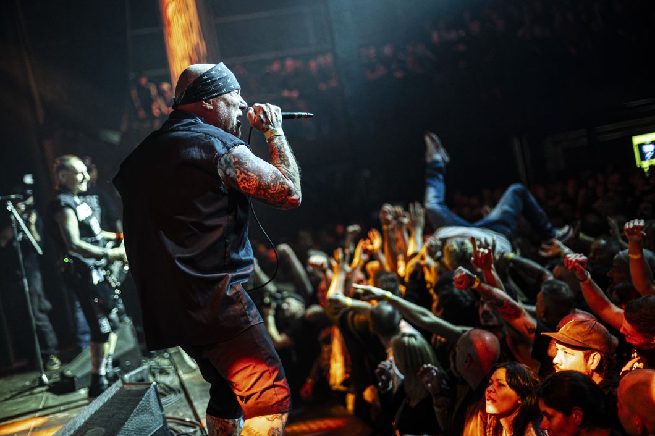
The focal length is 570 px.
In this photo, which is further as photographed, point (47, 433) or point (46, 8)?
point (46, 8)

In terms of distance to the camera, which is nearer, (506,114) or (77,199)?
(77,199)

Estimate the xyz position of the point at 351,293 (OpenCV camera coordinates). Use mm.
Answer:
(172, 546, 4134)

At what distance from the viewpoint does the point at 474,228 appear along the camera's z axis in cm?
521

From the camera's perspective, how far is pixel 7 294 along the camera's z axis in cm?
433

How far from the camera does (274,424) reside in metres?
1.65

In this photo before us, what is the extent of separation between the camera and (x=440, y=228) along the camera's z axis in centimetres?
558

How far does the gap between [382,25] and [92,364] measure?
319 inches

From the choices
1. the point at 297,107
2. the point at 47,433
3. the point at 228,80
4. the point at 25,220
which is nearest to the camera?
the point at 228,80

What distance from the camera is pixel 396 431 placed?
307 cm

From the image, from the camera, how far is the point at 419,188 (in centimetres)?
1008

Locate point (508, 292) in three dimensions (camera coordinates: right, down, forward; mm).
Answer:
(1077, 442, 3400)

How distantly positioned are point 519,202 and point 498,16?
4.67 meters

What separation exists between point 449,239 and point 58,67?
11.8 ft

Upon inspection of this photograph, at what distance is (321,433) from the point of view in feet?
13.0

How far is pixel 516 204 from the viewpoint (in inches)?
229

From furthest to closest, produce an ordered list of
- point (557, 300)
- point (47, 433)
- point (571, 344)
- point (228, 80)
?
point (47, 433)
point (557, 300)
point (571, 344)
point (228, 80)

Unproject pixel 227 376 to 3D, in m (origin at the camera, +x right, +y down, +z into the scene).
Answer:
(-0.29, 0.47, 1.69)

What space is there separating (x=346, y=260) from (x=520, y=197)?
8.68 feet

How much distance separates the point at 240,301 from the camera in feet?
5.55

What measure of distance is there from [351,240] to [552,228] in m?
2.42

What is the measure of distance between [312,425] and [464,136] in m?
6.80

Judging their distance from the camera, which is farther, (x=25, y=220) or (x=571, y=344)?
(x=25, y=220)
